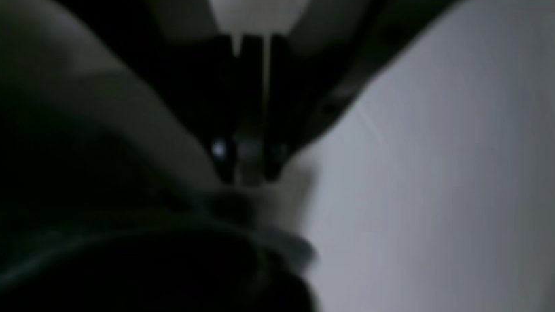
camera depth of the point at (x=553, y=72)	393 mm
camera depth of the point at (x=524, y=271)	378 mm
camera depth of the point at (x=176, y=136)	156 mm
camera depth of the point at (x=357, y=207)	235 mm
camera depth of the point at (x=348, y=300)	235 mm
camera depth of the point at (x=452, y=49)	283 mm
